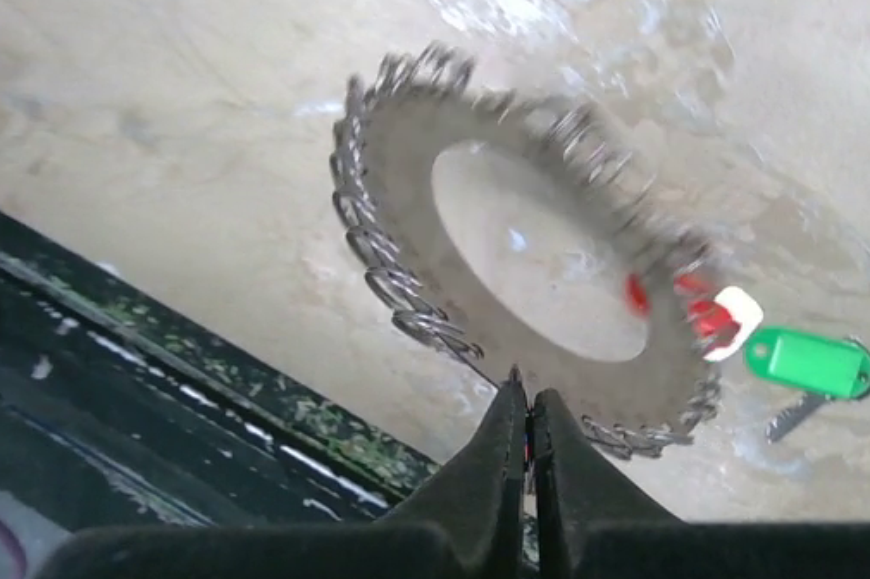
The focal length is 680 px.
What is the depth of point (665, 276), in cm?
27.2
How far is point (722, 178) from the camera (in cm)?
26.2
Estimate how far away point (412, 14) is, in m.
0.27
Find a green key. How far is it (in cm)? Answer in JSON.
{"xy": [838, 369], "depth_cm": 26.3}
